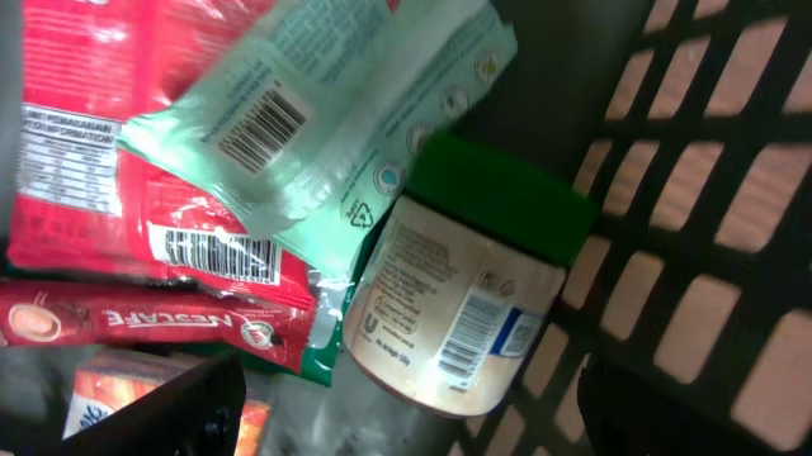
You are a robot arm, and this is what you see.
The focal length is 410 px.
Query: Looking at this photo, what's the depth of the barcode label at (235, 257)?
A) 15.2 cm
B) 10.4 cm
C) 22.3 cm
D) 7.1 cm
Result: A) 15.2 cm
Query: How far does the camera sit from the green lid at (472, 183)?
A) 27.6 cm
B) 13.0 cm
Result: B) 13.0 cm
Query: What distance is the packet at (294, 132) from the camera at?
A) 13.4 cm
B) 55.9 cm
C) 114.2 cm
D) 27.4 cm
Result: A) 13.4 cm
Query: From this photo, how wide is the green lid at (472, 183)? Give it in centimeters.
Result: 2.6 cm
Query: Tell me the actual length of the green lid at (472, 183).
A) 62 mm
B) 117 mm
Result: A) 62 mm
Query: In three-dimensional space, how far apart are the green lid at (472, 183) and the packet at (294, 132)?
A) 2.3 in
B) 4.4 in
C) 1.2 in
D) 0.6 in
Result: A) 2.3 in
